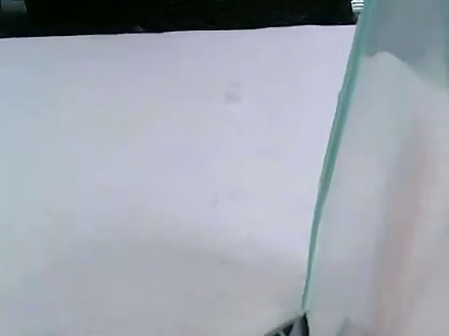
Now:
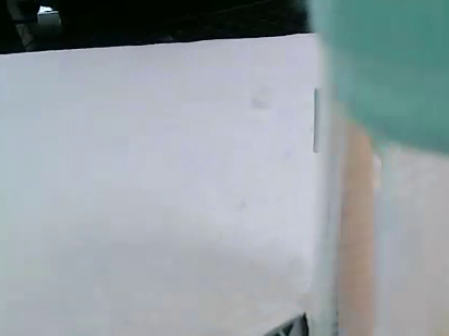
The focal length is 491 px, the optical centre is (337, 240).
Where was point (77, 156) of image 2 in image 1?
[46, 146]
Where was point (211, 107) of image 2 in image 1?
[187, 99]
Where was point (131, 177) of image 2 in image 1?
[103, 170]
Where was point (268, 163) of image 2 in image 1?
[246, 158]
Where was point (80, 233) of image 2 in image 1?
[49, 226]
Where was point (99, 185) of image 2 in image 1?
[69, 177]
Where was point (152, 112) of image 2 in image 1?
[125, 103]
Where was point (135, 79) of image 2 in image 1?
[107, 69]
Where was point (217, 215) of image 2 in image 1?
[193, 210]
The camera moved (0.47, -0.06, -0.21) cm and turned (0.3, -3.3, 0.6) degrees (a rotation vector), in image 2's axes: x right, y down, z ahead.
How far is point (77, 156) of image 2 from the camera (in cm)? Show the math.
Same point in image 1: (46, 146)
Lens distortion: small
Corrected for the turn = (46, 146) rotated by (-0.3, 3.3, -0.6) degrees = (82, 154)
Parallax in x = 82 - 77 = 5 px, too small to triangulate
Depth by eye ≈ 33.5 cm
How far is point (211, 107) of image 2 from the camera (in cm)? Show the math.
Same point in image 1: (187, 99)
Lens distortion: small
Corrected for the turn = (187, 99) rotated by (-0.3, 3.3, -0.6) degrees = (216, 105)
Parallax in x = 216 - 211 = 5 px, too small to triangulate
Depth by eye ≈ 38.5 cm
